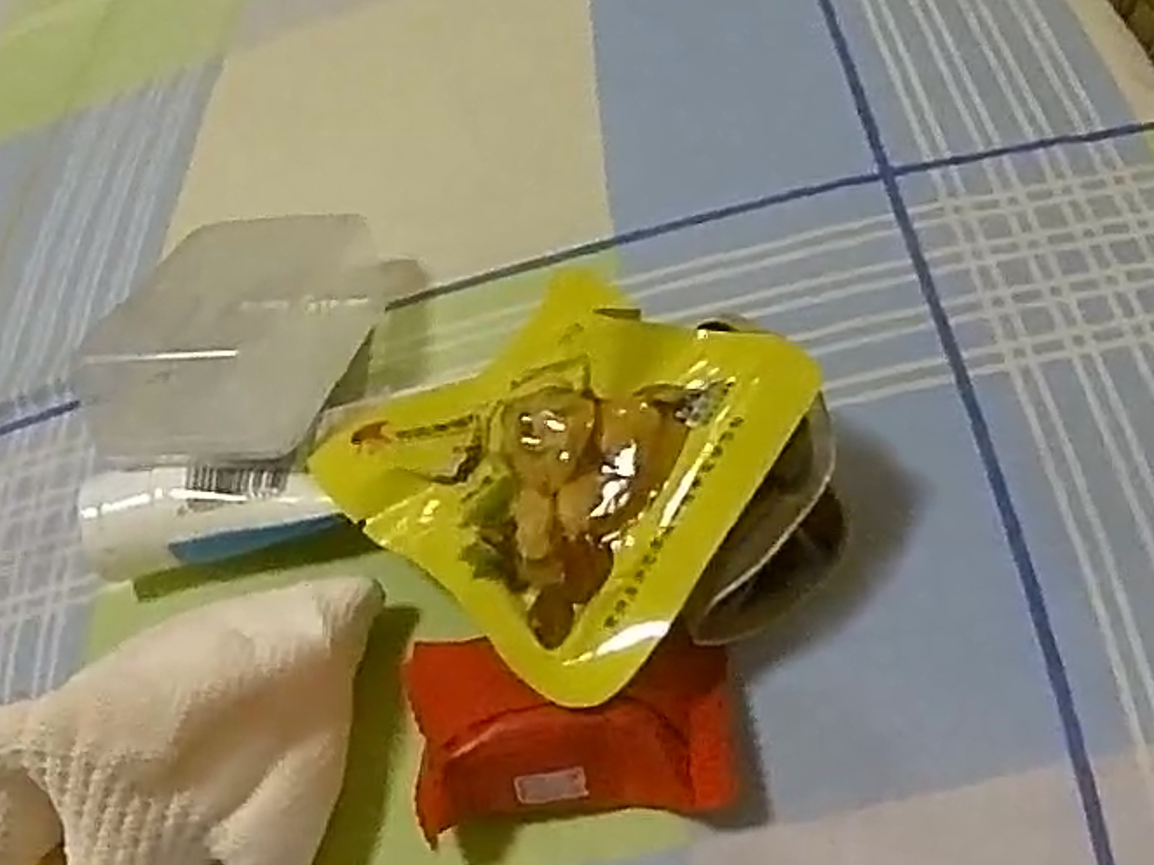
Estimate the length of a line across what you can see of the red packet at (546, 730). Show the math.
Actual size ~ 5.9 cm
Endpoints: (421, 742), (735, 714)
Apparent size = sqrt((735 - 421)**2 + (742 - 714)**2) = 315 px
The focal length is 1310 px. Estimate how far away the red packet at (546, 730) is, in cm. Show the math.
Depth = focal length * actual size / apparent size = 1310 * 5.9 / 315 = 24.5 cm
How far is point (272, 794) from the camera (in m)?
0.241
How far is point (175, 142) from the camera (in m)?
0.415
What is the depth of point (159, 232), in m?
0.388
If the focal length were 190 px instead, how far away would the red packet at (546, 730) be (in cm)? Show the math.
Depth = focal length * actual size / apparent size = 190 * 5.9 / 315 = 3.6 cm
